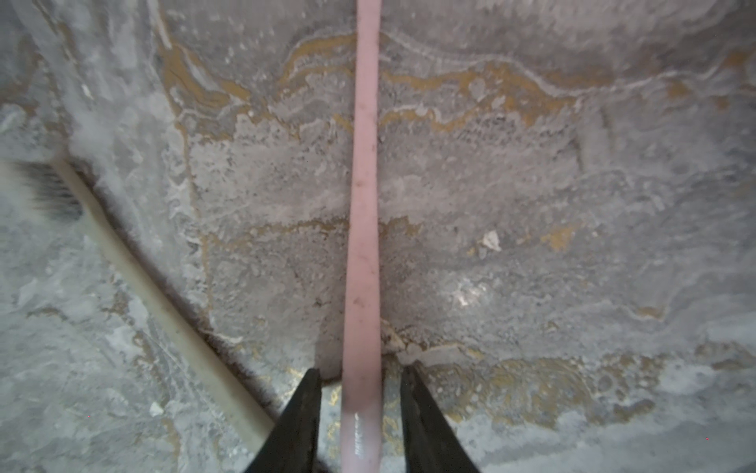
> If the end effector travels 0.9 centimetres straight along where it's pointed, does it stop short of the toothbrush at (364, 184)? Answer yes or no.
yes
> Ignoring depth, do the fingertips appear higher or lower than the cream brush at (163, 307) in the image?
lower
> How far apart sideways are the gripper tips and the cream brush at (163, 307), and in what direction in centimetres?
7 centimetres to the left
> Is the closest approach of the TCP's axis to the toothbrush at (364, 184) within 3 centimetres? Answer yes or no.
no
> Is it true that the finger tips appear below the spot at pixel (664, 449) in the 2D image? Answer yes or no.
no
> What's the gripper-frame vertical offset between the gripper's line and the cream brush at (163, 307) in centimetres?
2 centimetres up
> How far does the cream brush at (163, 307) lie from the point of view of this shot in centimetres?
10 centimetres
